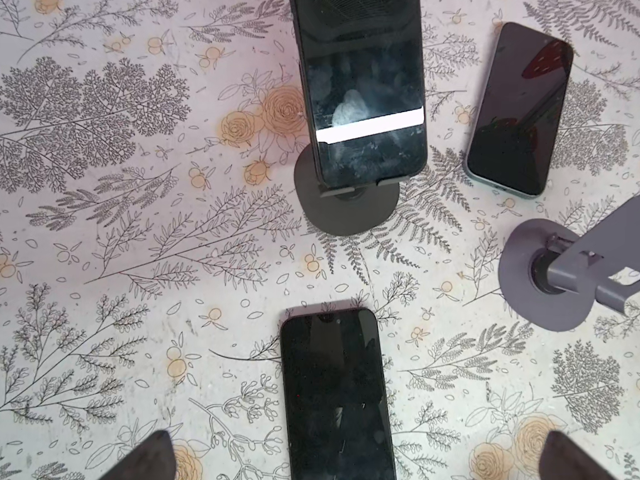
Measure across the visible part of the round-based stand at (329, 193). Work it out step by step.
Actual size: about 7.8 cm
Edges: (294, 178), (386, 219)
Size in the image = sqrt((386 - 294)^2 + (219 - 178)^2) = 101 px
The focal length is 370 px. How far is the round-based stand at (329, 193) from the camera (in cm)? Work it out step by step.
Depth = focal length * actual size / size in the image = 370 * 7.8 / 101 = 28.6 cm
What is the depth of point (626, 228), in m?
0.207
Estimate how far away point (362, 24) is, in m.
0.201
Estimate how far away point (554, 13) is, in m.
0.348
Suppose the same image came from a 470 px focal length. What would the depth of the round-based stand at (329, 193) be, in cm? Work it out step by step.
Depth = focal length * actual size / size in the image = 470 * 7.8 / 101 = 36.3 cm
